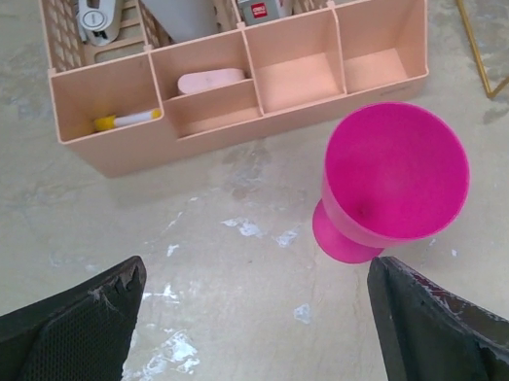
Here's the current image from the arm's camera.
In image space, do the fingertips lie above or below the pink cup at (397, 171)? Below.
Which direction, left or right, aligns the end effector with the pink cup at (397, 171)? Right.
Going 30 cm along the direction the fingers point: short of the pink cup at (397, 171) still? No.
